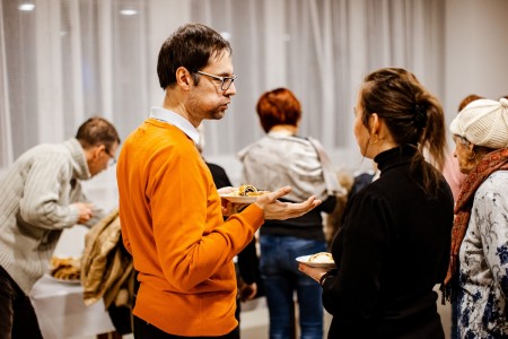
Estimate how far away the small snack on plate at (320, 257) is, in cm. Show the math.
Edges: (308, 259), (333, 258)
Actual span ≈ 7.0 cm
Apparent span = √((333 − 308)² + (259 − 258)²) = 25 px
Focal length ≈ 630 px
Depth = focal length × actual span / apparent span = 630 × 7.0 / 25 = 176.4 cm
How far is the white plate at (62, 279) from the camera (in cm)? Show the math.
Edges: (44, 277), (79, 277)
Actual span ≈ 16.5 cm
Apparent span = 79 − 44 = 35 px
Depth = focal length × actual span / apparent span = 630 × 16.5 / 35 = 297.0 cm
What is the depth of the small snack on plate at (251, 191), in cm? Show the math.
Edges: (235, 190), (267, 191)
Actual span ≈ 9.4 cm
Apparent span = √((267 − 235)² + (191 − 190)²) = 32 px
Depth = focal length × actual span / apparent span = 630 × 9.4 / 32 = 185.1 cm
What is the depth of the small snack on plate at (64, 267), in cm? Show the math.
Edges: (49, 269), (80, 269)
Actual span ≈ 14.6 cm
Apparent span = 80 − 49 = 31 px
Depth = focal length × actual span / apparent span = 630 × 14.6 / 31 = 296.7 cm
